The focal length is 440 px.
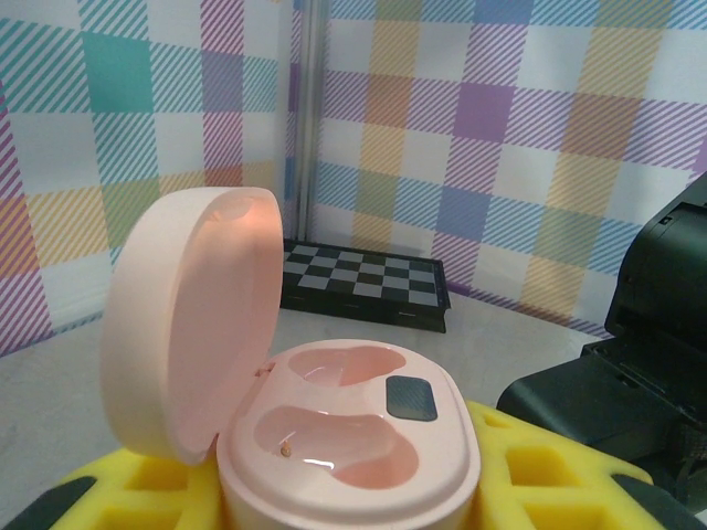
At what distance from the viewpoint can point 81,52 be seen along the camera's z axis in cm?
49.0

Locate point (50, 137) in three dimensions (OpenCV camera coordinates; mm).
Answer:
(-335, -146, 485)

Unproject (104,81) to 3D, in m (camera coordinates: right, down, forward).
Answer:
(-0.294, -0.225, 0.520)

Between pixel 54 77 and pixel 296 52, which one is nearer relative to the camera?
pixel 54 77

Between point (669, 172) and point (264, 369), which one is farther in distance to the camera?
point (669, 172)

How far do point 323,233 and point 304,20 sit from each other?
414 mm

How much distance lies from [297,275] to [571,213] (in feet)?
1.479

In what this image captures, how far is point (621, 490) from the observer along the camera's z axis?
0.186 feet

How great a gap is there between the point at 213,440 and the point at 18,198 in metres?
0.539

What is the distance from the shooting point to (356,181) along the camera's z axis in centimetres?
87.6

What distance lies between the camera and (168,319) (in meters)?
0.046

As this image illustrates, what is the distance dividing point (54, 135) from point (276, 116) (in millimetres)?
407

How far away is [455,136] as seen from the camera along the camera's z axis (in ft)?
2.478

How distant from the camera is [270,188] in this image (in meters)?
0.854

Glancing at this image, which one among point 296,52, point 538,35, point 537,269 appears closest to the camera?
point 538,35

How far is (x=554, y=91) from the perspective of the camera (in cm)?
66.3

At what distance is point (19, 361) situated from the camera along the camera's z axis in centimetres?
47.1

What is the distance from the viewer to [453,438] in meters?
0.064

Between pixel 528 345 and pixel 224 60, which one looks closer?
pixel 528 345

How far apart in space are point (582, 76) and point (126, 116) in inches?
25.48

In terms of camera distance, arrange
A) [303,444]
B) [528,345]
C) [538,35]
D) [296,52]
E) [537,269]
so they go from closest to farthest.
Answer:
[303,444] < [528,345] < [538,35] < [537,269] < [296,52]

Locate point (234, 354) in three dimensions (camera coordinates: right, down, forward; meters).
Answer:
(-0.022, 0.017, 0.083)

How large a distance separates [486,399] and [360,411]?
1.527 feet
